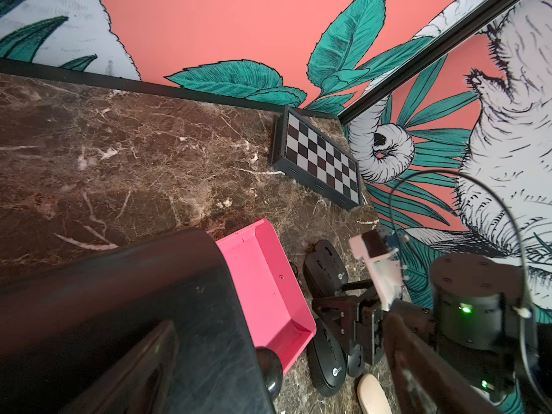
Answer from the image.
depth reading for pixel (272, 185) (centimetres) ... 43
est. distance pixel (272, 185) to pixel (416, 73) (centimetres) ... 50
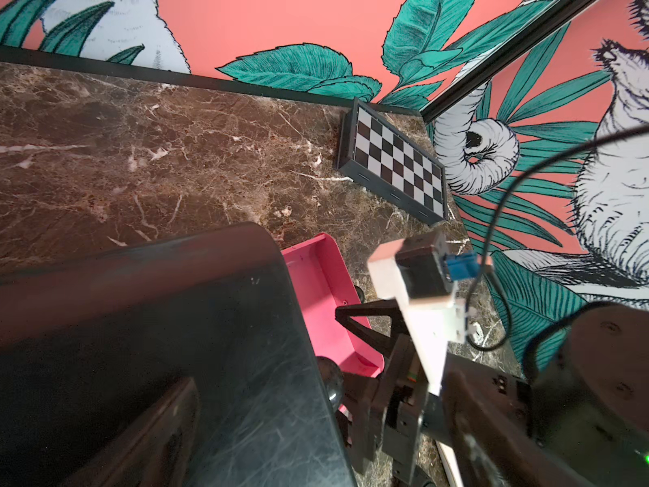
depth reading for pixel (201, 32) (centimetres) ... 32
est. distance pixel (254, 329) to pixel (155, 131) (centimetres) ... 28
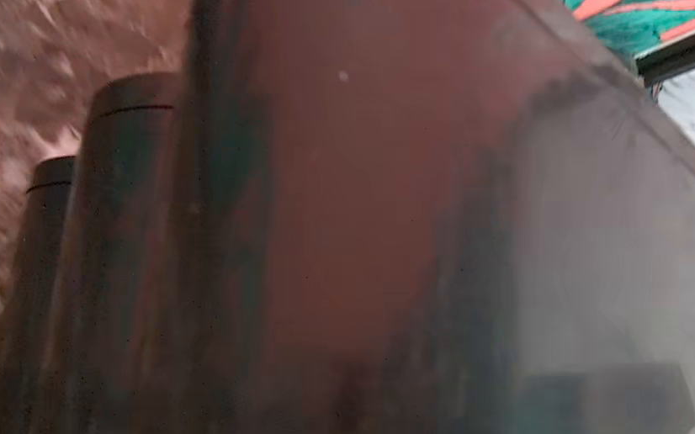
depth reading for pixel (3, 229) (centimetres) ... 21
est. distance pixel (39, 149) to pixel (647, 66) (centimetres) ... 67
